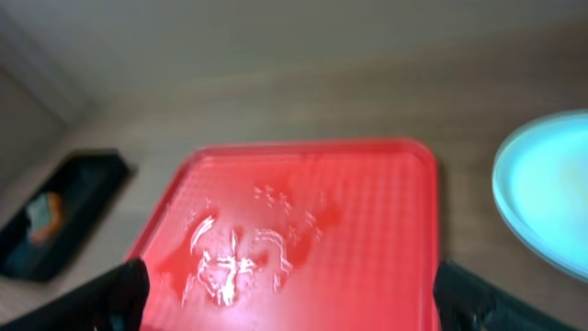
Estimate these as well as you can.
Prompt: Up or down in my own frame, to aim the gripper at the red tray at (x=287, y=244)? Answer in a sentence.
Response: It's down.

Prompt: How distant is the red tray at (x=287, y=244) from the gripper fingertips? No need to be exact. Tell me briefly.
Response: 28 centimetres, roughly.

